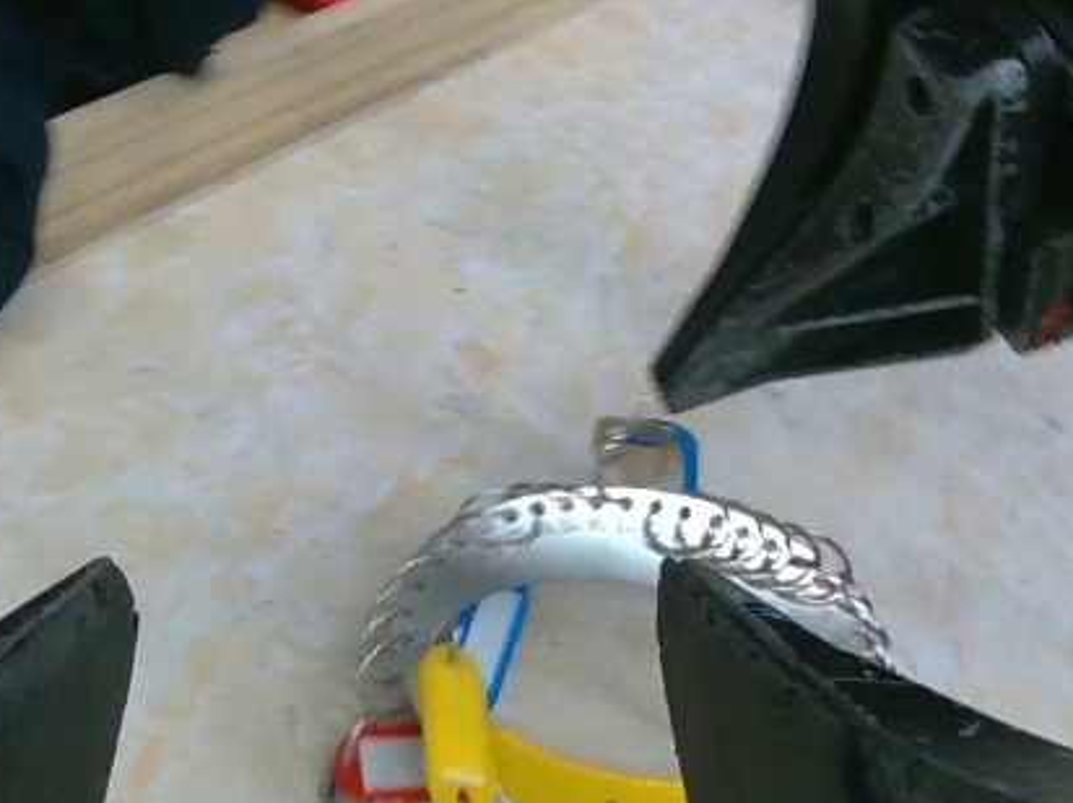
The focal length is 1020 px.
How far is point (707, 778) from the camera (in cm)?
12.3
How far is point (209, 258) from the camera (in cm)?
40.7
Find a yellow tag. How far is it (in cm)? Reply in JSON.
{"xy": [448, 676], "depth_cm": 24.8}
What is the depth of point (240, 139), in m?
0.43
